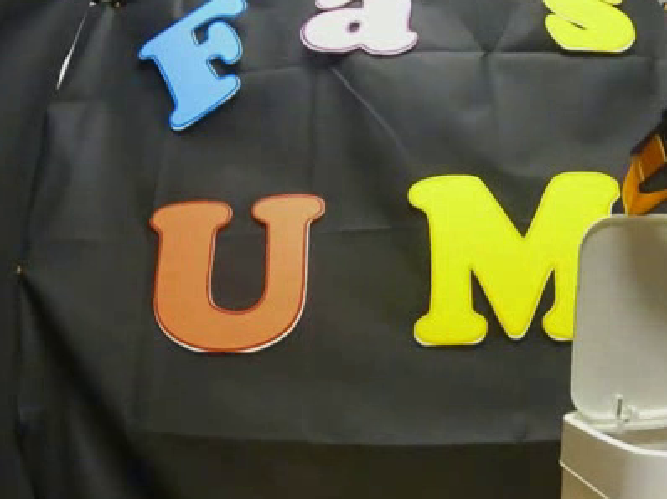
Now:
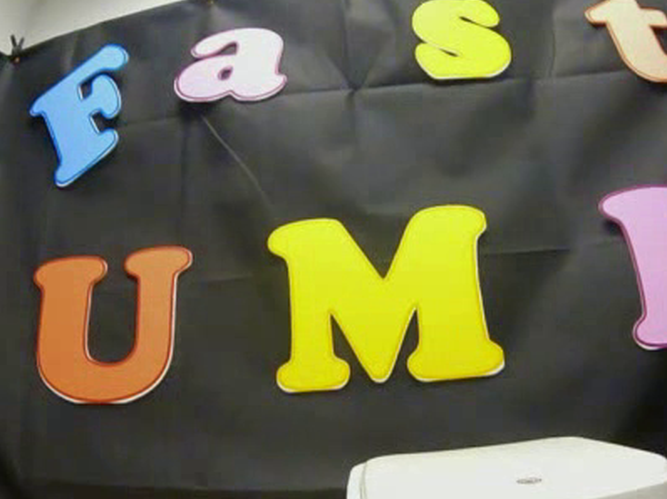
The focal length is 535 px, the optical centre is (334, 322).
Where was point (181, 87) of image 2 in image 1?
[309, 37]
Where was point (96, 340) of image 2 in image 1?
[220, 287]
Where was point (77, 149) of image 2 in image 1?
[195, 94]
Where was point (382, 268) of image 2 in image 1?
[522, 227]
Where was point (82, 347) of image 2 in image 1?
[205, 294]
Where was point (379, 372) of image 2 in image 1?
[516, 329]
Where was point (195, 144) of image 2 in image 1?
[324, 94]
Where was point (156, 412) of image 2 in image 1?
[284, 363]
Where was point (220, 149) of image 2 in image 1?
[352, 101]
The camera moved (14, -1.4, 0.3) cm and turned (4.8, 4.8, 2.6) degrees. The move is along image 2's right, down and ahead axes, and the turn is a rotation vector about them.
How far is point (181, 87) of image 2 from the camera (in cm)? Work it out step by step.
Match in image 1: (309, 37)
Lens distortion: too large to triangulate
Depth by eye ≈ 87.8 cm
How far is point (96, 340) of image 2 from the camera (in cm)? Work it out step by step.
Match in image 1: (220, 287)
Lens distortion: too large to triangulate
Depth by eye ≈ 81.7 cm
